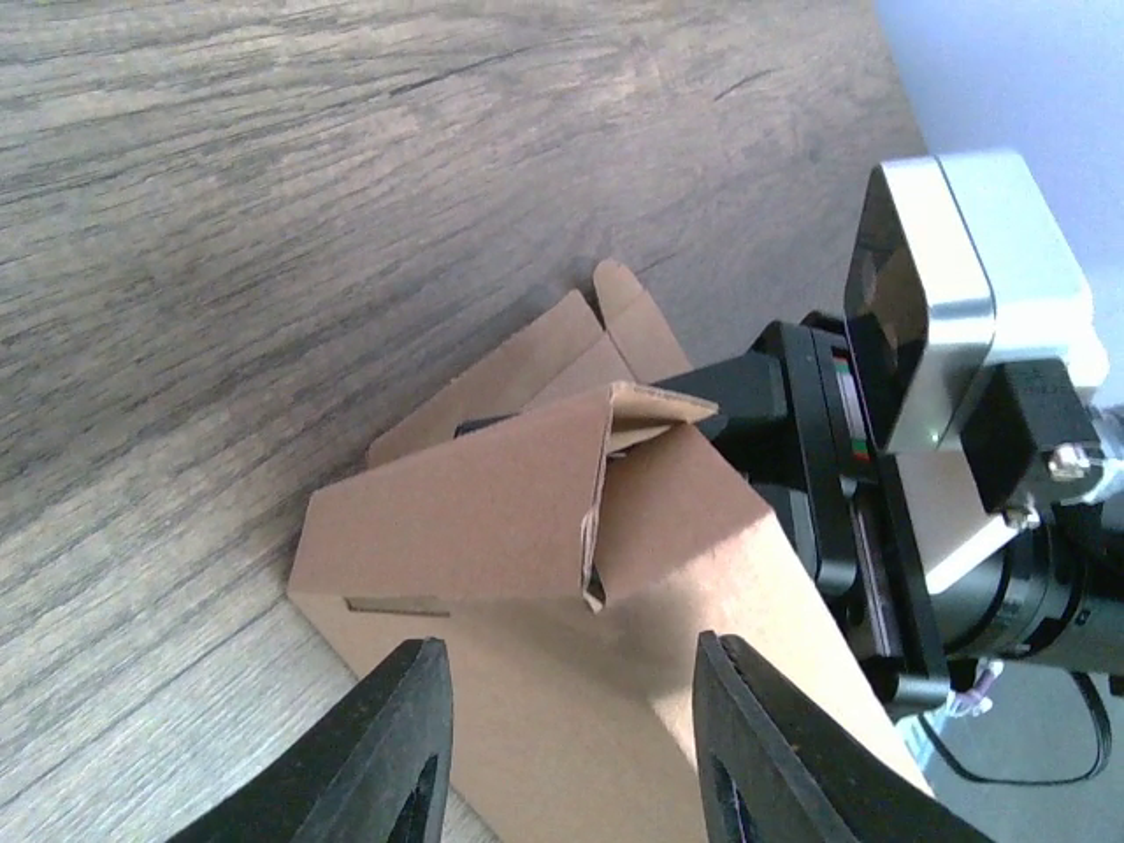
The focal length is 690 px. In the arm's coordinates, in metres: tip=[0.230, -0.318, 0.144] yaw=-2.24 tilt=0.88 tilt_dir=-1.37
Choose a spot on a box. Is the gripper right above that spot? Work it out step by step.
Box: pixel (568, 540)
Going straight down, the gripper lands at: (300, 622)
Gap right in the image ≈ 0.002 m
Gap up in the image ≈ 0.019 m
Image right, in the arm's axes = (cos(yaw), sin(yaw)) = (cos(-2.24), sin(-2.24)) = (-0.620, -0.784)
Image up, in the arm's axes = (-sin(yaw), cos(yaw)) = (0.784, -0.620)
Move = gap right * image right + gap up * image up = 0.002 * (-0.620, -0.784) + 0.019 * (0.784, -0.620) = (0.014, -0.013) m
New position = tip + move = (0.230, -0.318) + (0.014, -0.013) = (0.244, -0.331) m
Length of the move = sqrt(0.014^2 + (-0.013)^2) = 0.019 m
Lined up (within 0.02 m)? 0.019 < 0.02, so yes
